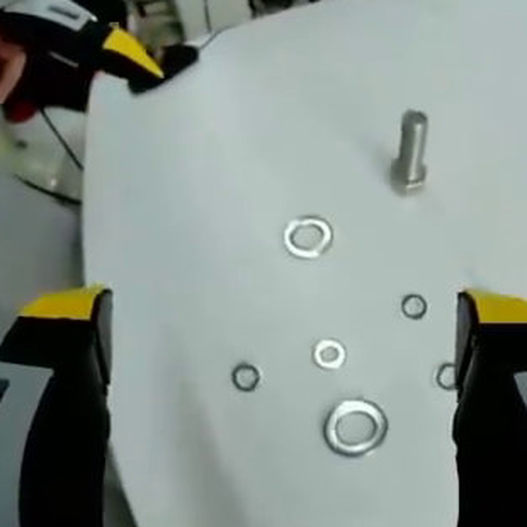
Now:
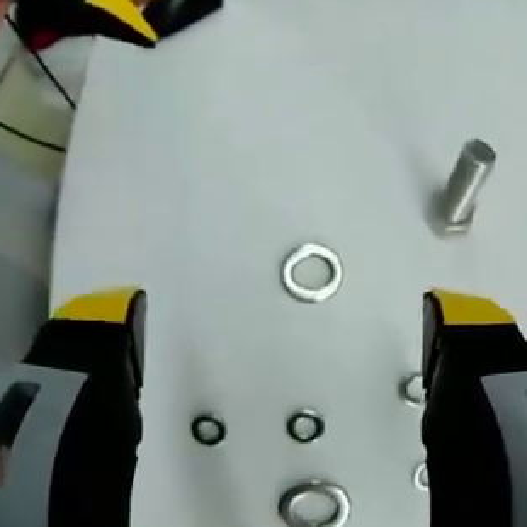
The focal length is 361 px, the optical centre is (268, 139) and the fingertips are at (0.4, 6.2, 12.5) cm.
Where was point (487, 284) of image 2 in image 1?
[450, 230]
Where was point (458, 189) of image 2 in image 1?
[407, 153]
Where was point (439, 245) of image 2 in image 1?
[403, 201]
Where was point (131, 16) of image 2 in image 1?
[143, 58]
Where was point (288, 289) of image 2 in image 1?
[289, 251]
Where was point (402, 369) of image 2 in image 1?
[400, 295]
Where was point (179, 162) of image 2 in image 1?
[187, 173]
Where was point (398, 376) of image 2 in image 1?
[398, 300]
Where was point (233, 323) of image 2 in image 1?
[251, 285]
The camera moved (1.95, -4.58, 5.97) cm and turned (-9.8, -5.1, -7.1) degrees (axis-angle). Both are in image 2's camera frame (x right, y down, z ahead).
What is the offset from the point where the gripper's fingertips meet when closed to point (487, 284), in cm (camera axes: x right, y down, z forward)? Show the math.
Same point in image 1: (450, 230)
Lens distortion: too large to triangulate
Depth by eye: about 17.0 cm
Right of the camera: about 12.7 cm
Down from the camera: about 8.5 cm
From the fingertips = (right, down, depth) - fingertips = (12.7, 8.5, 17.0) - (0.4, 6.2, 12.5) = (12.3, 2.3, 4.5) cm
Would closing now pinch that exact spot? no
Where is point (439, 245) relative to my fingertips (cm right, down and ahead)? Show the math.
Same point in image 1: (403, 201)
Lens distortion: too large to triangulate
Depth by eye: about 19.2 cm
Right of the camera: about 10.2 cm
Down from the camera: about 6.3 cm
From the fingertips = (right, down, depth) - fingertips = (10.2, 6.3, 19.2) - (0.4, 6.2, 12.5) = (9.8, 0.1, 6.7) cm
Would closing now pinch that exact spot? no
